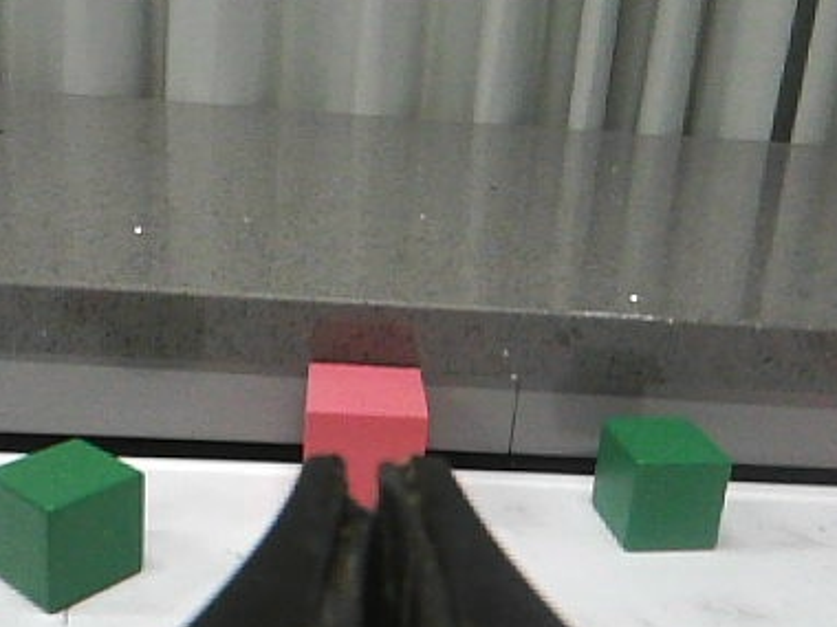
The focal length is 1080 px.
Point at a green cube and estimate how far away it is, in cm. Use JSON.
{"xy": [64, 502], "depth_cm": 44.6}
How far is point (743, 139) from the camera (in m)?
1.21
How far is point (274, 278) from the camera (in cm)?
59.7
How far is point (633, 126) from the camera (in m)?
1.23
